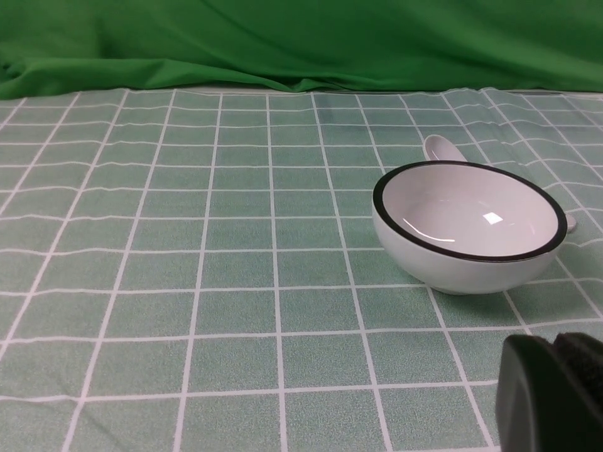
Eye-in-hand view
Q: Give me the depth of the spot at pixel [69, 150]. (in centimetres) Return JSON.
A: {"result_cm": 48.6}
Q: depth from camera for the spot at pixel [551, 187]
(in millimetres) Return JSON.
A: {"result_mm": 457}
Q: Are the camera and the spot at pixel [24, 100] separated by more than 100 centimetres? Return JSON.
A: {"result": false}
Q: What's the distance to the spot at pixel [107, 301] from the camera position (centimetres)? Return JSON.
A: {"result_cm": 33.3}
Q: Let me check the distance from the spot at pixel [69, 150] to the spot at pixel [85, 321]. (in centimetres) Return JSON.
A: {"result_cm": 21.6}
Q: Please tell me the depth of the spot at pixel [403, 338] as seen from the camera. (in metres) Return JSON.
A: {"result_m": 0.313}
